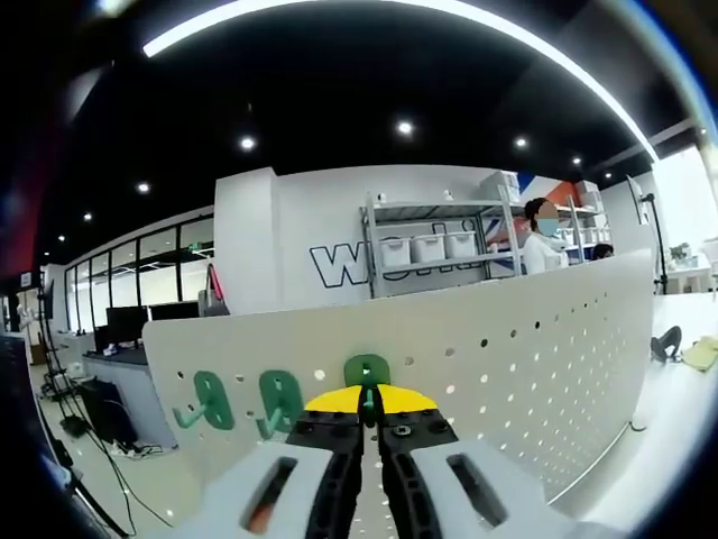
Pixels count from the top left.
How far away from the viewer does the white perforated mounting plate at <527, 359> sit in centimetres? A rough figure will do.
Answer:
14 cm.
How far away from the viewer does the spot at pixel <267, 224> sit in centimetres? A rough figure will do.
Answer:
224 cm.
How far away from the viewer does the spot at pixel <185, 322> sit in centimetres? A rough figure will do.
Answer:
12 cm.
